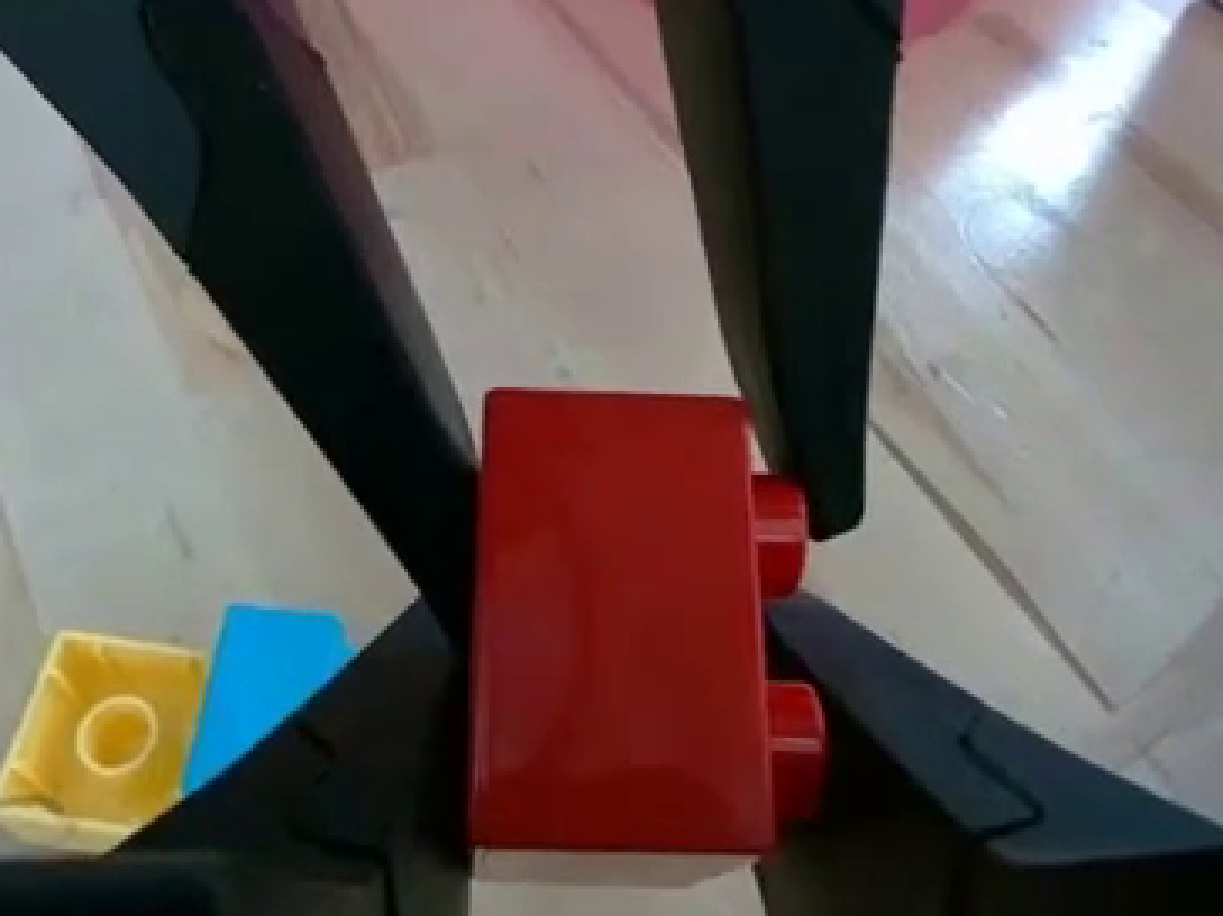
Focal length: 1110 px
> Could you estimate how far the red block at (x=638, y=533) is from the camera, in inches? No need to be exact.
The red block at (x=638, y=533) sits about 3 inches away.
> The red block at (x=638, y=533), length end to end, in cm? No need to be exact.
3 centimetres end to end.
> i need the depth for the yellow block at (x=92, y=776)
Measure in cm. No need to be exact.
That's 18 centimetres.
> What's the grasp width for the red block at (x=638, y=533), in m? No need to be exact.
I'd say 0.02 metres.
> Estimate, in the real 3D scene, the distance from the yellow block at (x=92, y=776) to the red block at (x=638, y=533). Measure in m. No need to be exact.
Approximately 0.13 metres.
